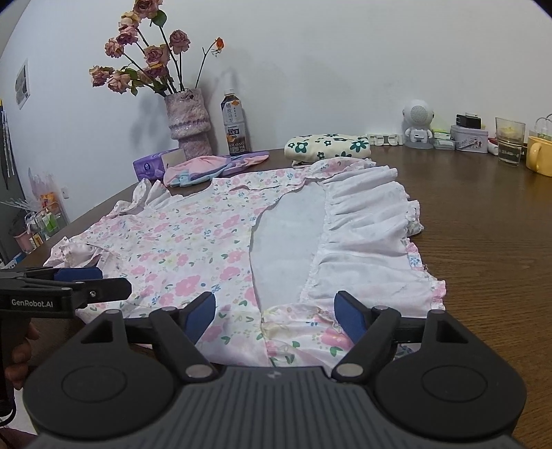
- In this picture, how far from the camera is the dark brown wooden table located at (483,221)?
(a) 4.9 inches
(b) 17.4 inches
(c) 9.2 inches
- c
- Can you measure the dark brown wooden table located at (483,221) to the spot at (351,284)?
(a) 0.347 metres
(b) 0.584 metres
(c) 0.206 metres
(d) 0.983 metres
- c
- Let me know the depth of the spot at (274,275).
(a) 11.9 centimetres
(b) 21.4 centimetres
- b
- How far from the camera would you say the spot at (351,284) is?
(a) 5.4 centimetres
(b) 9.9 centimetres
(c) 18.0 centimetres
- c
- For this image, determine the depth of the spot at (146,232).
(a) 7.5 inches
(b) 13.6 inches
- b
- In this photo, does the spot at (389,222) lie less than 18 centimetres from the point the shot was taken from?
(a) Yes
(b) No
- b
